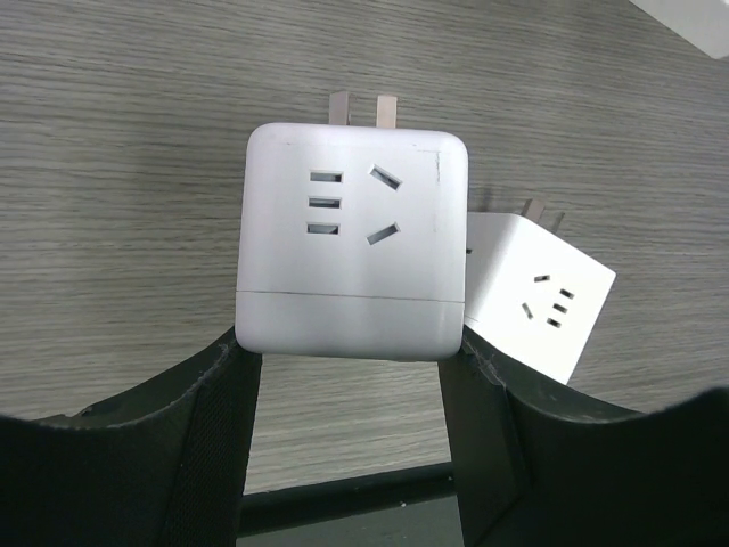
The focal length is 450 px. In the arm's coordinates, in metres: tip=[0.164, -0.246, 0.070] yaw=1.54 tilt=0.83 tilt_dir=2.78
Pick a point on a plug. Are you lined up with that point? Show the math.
Plug: at (353, 259)
Going straight down, the gripper lands at: (355, 330)
Offset right in the image ~ -0.013 m
Offset up in the image ~ 0.026 m
Image right, in the arm's axes = (cos(yaw), sin(yaw)) = (cos(1.54), sin(1.54)) = (0.031, 1.000)
Image up, in the arm's axes = (-sin(yaw), cos(yaw)) = (-1.000, 0.031)
Move = offset right * image right + offset up * image up = -0.013 * (0.031, 1.000) + 0.026 * (-1.000, 0.031) = (-0.026, -0.012) m
New position = tip + move = (0.164, -0.246) + (-0.026, -0.012) = (0.138, -0.258) m
Distance to move = sqrt((-0.026)**2 + (-0.012)**2) = 0.029 m
Lined up (within 0.02 m)? 0.029 >= 0.02, so no
